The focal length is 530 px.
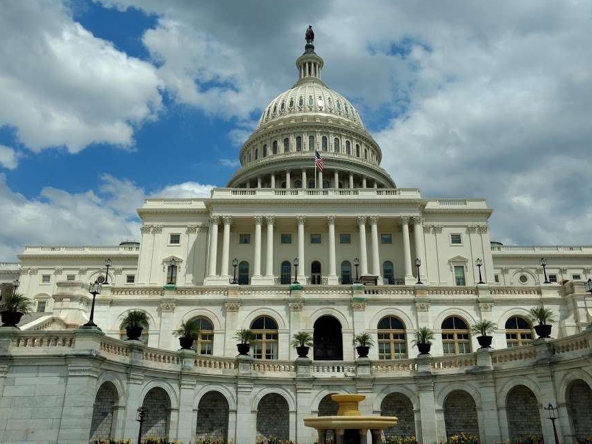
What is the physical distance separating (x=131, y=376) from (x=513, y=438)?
2276cm

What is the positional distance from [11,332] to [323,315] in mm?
27799

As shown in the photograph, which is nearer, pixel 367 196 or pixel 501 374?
pixel 501 374

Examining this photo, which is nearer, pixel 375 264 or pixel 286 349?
pixel 286 349

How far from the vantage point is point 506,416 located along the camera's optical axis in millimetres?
31185

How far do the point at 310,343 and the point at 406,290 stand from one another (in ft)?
34.5

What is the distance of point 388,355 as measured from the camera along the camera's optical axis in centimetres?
4592

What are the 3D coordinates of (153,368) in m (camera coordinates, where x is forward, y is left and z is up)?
(30.55, 8.20, -8.46)

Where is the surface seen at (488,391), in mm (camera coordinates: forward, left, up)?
(32120, -11881, -10496)

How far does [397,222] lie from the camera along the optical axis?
257ft

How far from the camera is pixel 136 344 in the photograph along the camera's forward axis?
29381 mm

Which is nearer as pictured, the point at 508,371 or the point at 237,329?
the point at 508,371

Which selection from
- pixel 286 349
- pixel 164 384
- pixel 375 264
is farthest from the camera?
pixel 375 264

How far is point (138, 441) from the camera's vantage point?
2570 centimetres

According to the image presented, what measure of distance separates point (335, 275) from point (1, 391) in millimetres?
51546

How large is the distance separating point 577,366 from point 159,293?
3589 centimetres

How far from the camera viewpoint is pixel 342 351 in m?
46.5

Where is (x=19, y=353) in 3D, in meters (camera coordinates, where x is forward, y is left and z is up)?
(24.97, 12.94, -6.19)

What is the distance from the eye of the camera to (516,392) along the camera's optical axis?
32439 millimetres

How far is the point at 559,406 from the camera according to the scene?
27647 millimetres

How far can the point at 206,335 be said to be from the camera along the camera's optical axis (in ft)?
157

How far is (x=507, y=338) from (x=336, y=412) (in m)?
19.8

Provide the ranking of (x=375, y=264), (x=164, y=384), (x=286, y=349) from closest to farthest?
(x=164, y=384) < (x=286, y=349) < (x=375, y=264)
